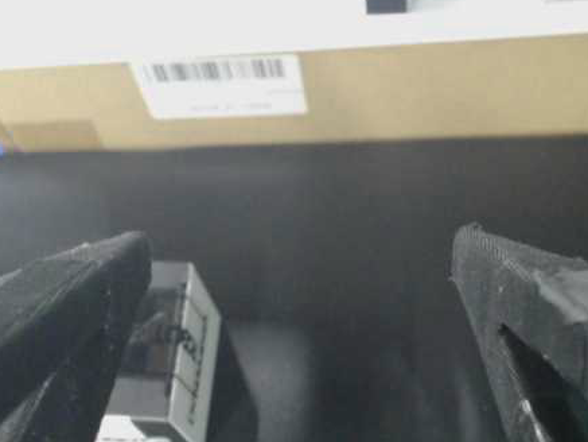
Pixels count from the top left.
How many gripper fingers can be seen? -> Two gripper fingers can be seen.
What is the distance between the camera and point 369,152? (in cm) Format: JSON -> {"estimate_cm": 39.6}
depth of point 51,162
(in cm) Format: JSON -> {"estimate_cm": 41.2}
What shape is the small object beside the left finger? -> It is a rectangular box shape.
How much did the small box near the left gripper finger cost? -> Can't tell from the photo.
